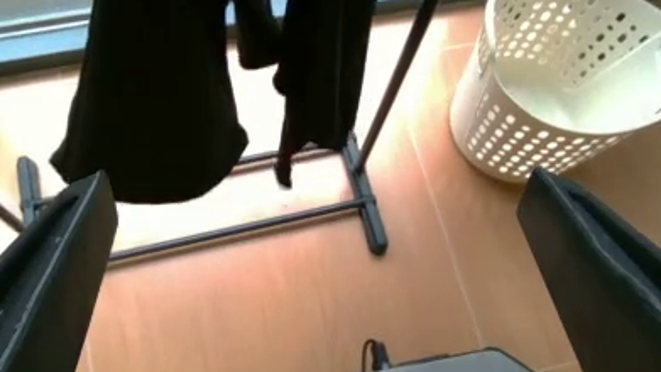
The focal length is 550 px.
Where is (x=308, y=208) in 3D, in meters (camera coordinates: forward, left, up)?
(1.291, 0.055, -0.053)

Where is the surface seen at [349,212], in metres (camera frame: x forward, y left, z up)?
(1.309, -0.040, -0.062)

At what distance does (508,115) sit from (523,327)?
0.478m

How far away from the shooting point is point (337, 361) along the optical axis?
1.173 metres

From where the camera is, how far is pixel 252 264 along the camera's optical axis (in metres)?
1.233

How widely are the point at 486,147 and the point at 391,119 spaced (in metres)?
0.264

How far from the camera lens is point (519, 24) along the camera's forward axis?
133.7 cm

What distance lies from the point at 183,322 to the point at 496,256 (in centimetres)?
73.2

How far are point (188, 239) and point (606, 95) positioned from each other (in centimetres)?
103.0

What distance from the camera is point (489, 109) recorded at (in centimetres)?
115.2

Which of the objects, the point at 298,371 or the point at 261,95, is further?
the point at 261,95

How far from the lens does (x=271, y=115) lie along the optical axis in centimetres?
138.5

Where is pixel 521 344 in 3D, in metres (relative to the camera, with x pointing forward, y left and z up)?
(1.236, -0.418, -0.349)

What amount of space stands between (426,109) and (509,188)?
11.30 inches

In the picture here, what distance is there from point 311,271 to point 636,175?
2.823 feet

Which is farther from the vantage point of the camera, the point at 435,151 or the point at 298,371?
the point at 435,151

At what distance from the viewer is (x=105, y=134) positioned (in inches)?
19.60

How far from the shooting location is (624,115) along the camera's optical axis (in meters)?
1.274

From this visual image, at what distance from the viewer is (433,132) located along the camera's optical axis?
1.426m

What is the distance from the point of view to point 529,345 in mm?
1237
